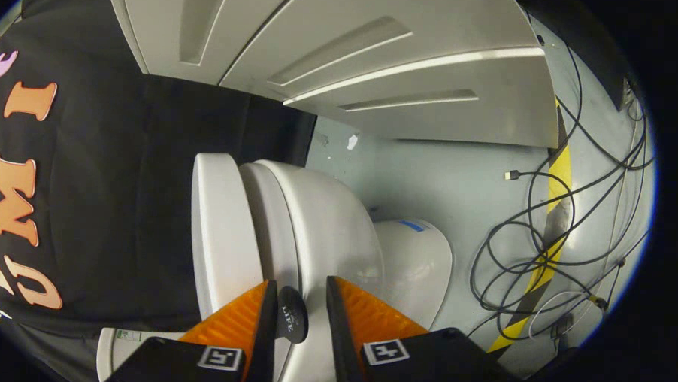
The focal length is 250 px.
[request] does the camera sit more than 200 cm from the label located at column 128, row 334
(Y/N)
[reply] N
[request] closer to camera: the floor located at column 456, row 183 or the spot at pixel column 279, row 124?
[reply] floor located at column 456, row 183
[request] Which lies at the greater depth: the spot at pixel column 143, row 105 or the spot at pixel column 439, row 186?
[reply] spot at pixel column 143, row 105
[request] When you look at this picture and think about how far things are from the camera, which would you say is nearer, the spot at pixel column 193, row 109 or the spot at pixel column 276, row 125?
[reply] spot at pixel column 193, row 109
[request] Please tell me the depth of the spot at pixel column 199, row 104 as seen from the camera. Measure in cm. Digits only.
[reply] 78.0
